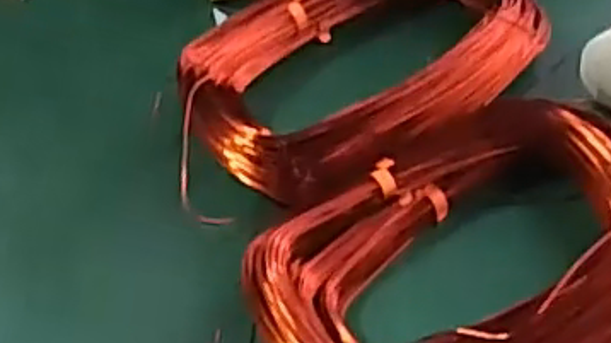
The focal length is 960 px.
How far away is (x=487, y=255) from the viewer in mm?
421

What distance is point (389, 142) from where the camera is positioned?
431mm

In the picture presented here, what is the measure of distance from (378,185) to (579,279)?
9.3 cm

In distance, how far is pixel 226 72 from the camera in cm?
46.7

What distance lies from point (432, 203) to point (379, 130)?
0.041 meters

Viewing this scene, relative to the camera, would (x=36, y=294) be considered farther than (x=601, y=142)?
Yes

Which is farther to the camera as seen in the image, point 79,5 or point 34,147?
point 79,5

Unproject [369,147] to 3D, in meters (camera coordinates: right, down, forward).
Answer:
(0.029, -0.011, 0.431)

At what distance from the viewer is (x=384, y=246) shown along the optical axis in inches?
16.40

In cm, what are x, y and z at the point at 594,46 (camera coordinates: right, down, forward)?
(13.3, -5.7, 43.4)

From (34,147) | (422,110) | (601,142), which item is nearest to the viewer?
(601,142)

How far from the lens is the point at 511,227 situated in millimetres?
426

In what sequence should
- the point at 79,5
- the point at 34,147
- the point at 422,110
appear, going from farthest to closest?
1. the point at 79,5
2. the point at 34,147
3. the point at 422,110

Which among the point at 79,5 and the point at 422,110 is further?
the point at 79,5

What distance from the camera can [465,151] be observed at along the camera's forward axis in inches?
16.99

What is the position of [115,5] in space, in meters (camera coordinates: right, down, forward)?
(-0.108, -0.095, 0.552)

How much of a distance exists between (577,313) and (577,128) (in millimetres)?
77

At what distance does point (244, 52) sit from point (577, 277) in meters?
0.198

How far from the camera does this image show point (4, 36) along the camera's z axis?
54.3cm

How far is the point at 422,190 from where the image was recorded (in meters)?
0.424

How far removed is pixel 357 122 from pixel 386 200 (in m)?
0.043

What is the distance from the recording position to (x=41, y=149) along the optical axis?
49.7 cm

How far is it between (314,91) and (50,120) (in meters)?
0.139
